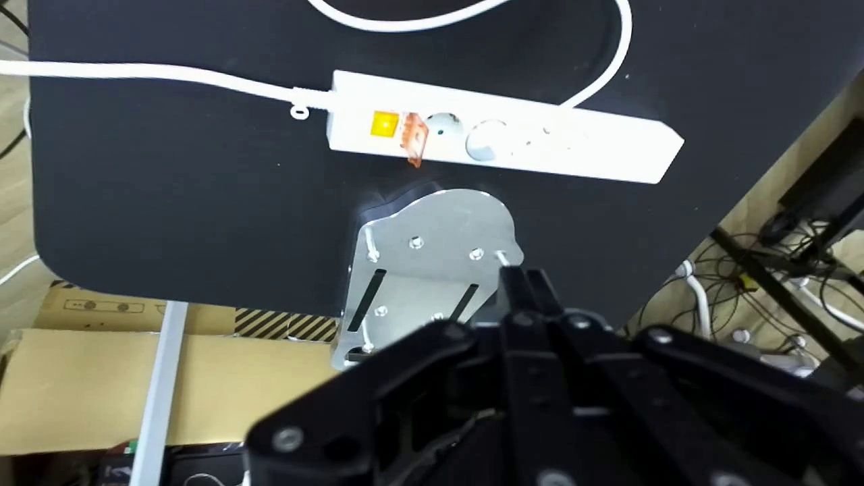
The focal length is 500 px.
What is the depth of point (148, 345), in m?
1.206
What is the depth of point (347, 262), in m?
0.512
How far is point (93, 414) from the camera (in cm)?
108.4
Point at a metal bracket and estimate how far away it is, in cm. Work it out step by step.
Position in the image: (439, 270)
Endpoints: (346, 297), (514, 231)
Size in pixels = sqrt((514 - 346)^2 + (297 - 231)^2) = 180 px
Real size: about 18.8 cm
Depth = focal length * real size / size in pixels = 500 * 18.8 / 180 = 52.2 cm
